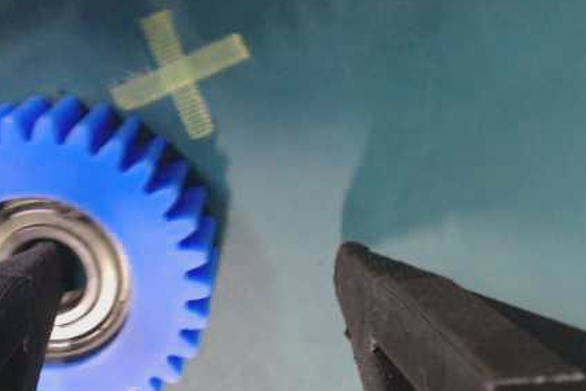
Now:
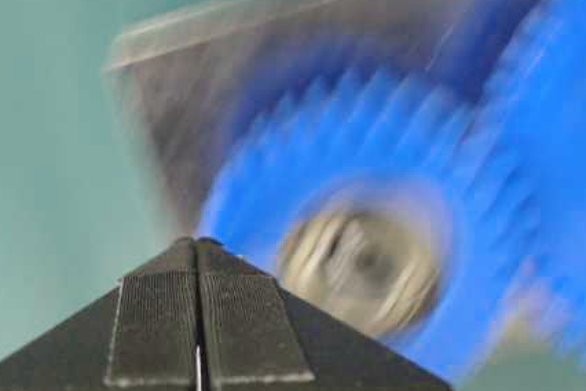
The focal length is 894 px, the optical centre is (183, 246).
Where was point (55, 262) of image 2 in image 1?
out of view
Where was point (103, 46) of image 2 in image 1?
out of view
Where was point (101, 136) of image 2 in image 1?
out of view
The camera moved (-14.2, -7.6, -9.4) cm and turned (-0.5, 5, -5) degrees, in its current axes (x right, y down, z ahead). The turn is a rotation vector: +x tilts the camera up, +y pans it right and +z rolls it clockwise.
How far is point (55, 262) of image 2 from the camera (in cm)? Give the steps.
Match in image 1: out of view, so can't triangulate
Estimated depth ≈ 25.2 cm
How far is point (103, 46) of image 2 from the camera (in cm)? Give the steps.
Match in image 1: out of view, so can't triangulate
Estimated depth ≈ 22.8 cm
